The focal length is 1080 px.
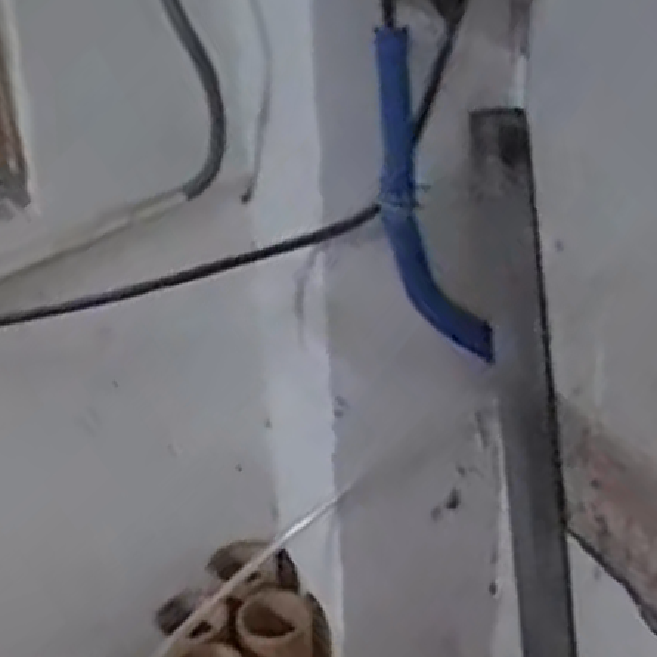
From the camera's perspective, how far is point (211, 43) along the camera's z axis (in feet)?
4.214

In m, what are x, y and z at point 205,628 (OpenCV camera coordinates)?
(-0.149, 0.365, 1.354)

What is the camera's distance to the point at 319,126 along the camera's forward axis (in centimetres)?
108.7

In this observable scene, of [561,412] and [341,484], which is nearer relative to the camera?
[561,412]

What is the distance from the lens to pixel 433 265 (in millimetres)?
1127

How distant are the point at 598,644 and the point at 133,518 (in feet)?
1.999

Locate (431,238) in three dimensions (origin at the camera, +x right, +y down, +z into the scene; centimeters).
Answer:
(10.7, -9.3, 111.2)

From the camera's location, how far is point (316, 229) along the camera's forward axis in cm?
112.0

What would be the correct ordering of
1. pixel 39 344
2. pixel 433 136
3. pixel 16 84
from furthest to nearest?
pixel 39 344 > pixel 16 84 > pixel 433 136

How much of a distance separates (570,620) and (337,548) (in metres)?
0.280

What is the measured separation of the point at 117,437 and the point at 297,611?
0.315 meters

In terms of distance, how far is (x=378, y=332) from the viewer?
116.8 centimetres

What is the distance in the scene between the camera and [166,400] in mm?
1391

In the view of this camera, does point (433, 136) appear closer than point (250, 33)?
Yes

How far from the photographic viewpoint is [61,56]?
1.168 metres

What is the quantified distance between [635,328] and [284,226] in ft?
1.345

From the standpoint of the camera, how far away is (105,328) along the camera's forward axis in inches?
53.34

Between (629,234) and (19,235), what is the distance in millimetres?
676

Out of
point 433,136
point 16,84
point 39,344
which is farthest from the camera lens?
point 39,344

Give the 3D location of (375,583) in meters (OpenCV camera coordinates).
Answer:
(0.057, 0.303, 1.307)

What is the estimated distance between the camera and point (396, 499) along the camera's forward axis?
1262 millimetres

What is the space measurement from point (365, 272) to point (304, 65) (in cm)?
22.2
